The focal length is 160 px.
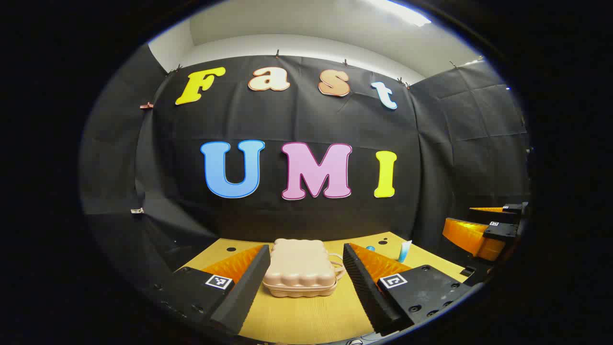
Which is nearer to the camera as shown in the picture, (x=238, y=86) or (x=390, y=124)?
(x=238, y=86)

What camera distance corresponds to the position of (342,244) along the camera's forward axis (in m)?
0.819

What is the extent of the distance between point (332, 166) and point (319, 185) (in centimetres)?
12.7

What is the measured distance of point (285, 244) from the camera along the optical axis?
1.895 feet

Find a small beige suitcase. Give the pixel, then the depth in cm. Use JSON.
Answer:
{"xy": [300, 268], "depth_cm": 38.9}

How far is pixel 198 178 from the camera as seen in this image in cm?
66.3

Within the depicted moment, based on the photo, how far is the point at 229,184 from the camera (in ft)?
2.266

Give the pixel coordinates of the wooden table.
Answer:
[306,316]

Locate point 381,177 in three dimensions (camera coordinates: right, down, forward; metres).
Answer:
(0.422, 0.010, 0.840)

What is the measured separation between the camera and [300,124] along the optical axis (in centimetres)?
75.3

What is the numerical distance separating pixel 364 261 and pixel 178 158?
94.9 centimetres

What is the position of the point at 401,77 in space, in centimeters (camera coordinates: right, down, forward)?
(77.4, -94.3, 87.2)

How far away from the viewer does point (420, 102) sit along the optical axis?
0.840 meters

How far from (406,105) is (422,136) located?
0.295m

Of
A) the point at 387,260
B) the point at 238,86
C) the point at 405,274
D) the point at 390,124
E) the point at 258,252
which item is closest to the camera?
the point at 405,274

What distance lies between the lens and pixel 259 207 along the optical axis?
747 millimetres

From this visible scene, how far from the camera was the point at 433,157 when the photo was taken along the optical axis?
82.1 cm

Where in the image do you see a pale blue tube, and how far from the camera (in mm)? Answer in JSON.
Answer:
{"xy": [405, 251], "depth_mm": 498}

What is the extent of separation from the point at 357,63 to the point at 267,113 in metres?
0.846

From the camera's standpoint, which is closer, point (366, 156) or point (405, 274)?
point (405, 274)
